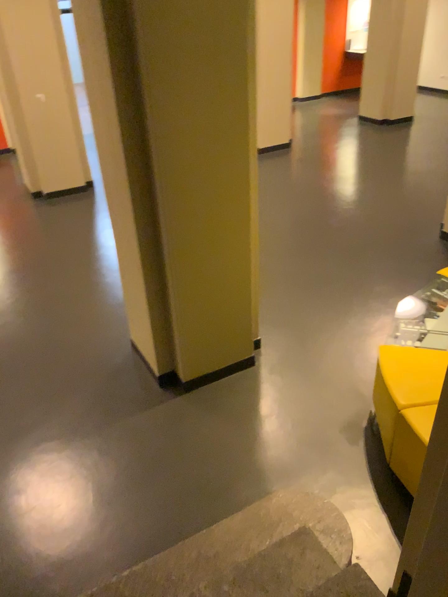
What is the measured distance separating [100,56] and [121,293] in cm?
171

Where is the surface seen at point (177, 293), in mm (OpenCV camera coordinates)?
(-272, 11, 2965)

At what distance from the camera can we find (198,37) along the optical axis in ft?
7.62

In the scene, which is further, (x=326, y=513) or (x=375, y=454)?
(x=375, y=454)

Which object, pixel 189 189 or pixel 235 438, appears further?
pixel 235 438

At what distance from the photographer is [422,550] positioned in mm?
1229

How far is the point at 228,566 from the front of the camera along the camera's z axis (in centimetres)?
209

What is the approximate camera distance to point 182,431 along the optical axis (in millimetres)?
3037

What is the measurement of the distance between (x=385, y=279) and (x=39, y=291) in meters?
3.10

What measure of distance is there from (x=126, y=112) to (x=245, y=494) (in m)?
2.05

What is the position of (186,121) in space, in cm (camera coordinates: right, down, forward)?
(-18, -85, 249)

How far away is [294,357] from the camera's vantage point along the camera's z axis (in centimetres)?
358

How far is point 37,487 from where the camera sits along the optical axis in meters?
2.74

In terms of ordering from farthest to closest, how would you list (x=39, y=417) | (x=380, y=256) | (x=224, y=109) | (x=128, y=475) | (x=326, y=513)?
1. (x=380, y=256)
2. (x=39, y=417)
3. (x=128, y=475)
4. (x=224, y=109)
5. (x=326, y=513)

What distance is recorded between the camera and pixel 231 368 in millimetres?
3471

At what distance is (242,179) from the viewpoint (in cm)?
282

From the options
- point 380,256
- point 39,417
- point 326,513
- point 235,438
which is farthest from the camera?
point 380,256

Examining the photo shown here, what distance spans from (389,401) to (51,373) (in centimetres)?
230

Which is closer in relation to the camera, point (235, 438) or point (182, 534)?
point (182, 534)

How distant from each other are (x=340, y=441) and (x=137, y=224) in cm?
172

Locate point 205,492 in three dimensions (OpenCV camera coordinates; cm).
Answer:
(-9, 106, 265)

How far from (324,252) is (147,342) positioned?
2335mm

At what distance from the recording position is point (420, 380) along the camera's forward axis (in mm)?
2539
